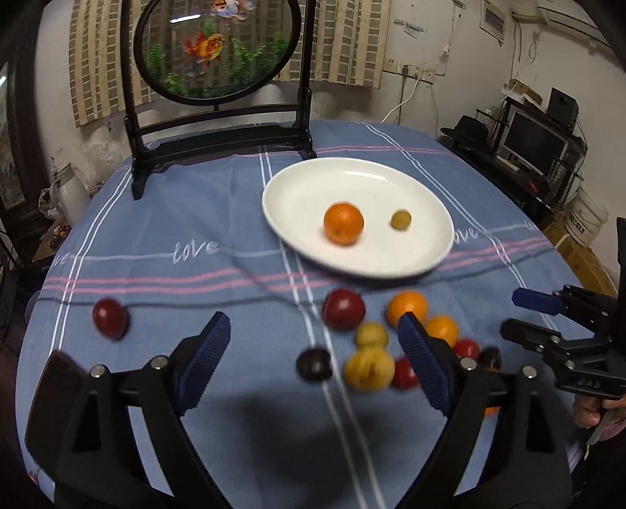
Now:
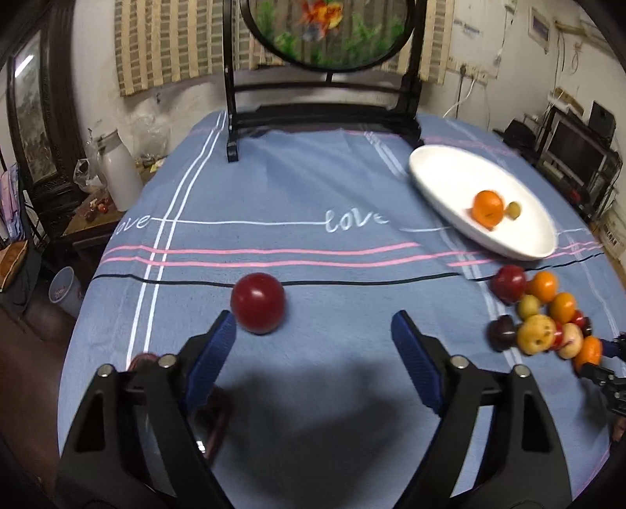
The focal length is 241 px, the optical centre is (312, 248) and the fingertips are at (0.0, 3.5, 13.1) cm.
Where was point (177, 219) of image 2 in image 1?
[84, 256]
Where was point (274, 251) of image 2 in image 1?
[134, 280]
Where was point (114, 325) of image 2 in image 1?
[43, 337]
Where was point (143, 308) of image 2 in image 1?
[59, 323]
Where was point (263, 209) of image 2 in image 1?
[137, 244]
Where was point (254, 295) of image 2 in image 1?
[101, 313]
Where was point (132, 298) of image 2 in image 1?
[54, 316]
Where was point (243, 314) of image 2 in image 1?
[99, 327]
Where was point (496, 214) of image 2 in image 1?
[346, 230]
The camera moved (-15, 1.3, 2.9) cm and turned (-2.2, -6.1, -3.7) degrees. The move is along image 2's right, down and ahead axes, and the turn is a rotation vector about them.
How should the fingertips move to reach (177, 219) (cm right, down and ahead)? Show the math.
Same point in image 1: (84, 256)
Lens distortion: too large to triangulate
Estimated depth ~ 22.4 cm
Right of the camera ~ -14.3 cm
Down from the camera ~ -3.0 cm
Offset = (right, down, depth) - fingertips = (-14.3, -3.0, 22.4) - (0.0, 3.5, 13.1) = (-14.3, -6.5, 9.3) cm
Would closing now pinch that exact spot? no
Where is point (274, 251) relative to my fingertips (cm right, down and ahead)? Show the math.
Same point in image 1: (134, 280)
Lens distortion: too large to triangulate
Estimated depth ~ 21.0 cm
Right of the camera = (x - centre x) * depth / focal length = (274 - 312) * 21.0 / 241 = -3.3 cm
Down from the camera = (y - centre y) * depth / focal length = (251 - 248) * 21.0 / 241 = 0.3 cm
Offset = (right, down, depth) - fingertips = (-3.3, 0.3, 21.0) - (0.0, 3.5, 13.1) = (-3.3, -3.2, 7.9) cm
Would closing now pinch that exact spot? no
